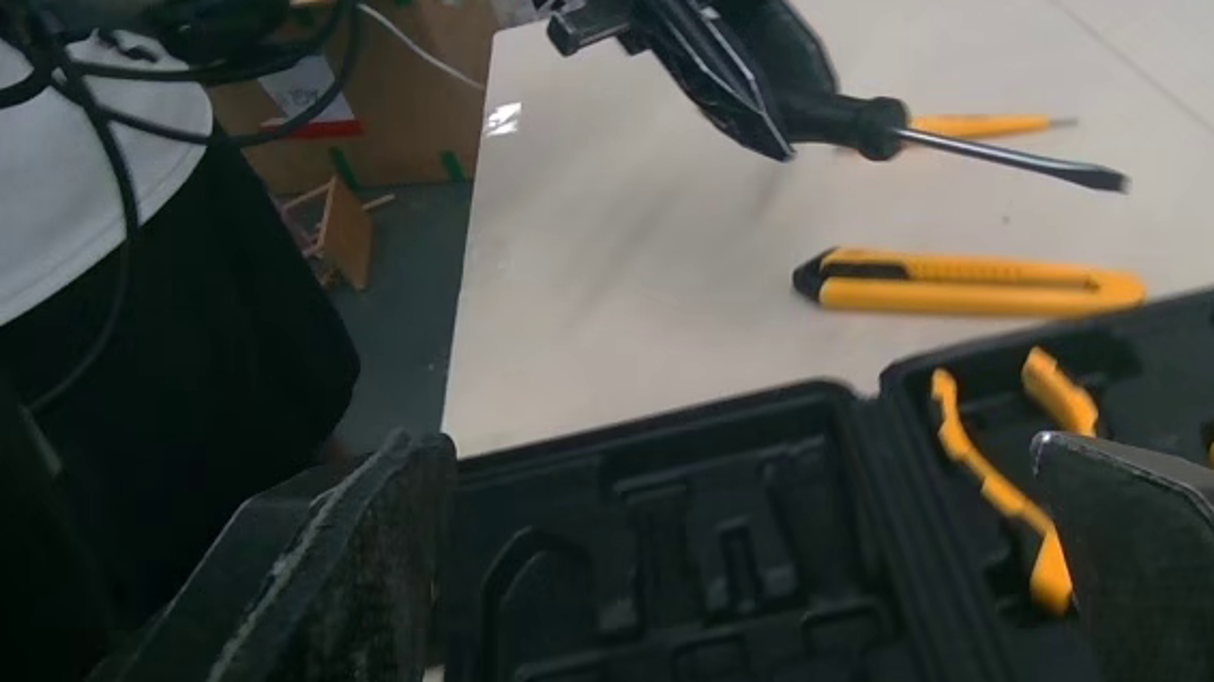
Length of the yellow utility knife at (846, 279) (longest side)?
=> Approx. 14.1 centimetres
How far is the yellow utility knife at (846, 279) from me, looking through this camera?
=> Approx. 36.4 centimetres
